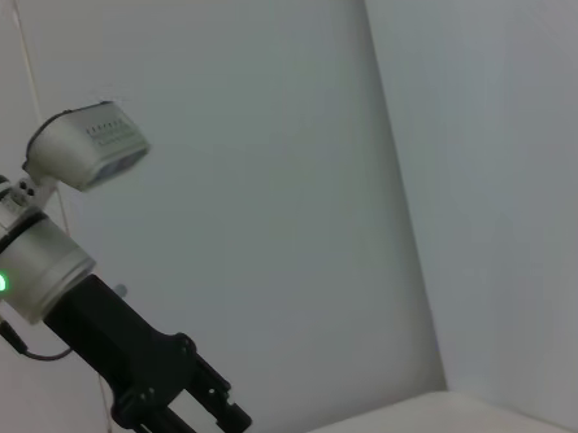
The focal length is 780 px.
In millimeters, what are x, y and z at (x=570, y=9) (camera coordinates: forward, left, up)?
(548, -194, 143)

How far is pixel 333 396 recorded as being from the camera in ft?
2.860

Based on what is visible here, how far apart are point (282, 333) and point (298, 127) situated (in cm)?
22.4

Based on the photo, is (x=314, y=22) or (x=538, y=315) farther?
(x=314, y=22)

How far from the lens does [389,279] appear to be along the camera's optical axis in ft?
2.894

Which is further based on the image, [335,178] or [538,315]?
[335,178]

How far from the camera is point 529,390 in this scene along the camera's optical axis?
2.309 feet

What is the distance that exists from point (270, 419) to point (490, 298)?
0.280m

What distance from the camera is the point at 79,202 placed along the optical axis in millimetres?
782

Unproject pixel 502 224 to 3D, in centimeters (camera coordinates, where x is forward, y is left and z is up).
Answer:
(68.0, -18.3, -0.7)

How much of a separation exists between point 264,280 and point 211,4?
29.5 centimetres

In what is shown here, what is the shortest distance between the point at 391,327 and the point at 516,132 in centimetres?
32.5

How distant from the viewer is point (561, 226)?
610mm

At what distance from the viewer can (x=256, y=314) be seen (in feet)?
2.765

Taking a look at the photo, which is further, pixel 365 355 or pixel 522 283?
pixel 365 355

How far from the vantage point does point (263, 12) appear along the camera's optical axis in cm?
82.3

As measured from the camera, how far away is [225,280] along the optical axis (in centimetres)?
83.1

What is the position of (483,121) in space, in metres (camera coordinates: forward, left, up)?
(0.666, -0.164, 0.081)

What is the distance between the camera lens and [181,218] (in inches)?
32.06

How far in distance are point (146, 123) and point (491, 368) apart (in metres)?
0.415

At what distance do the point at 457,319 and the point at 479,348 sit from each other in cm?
3.8
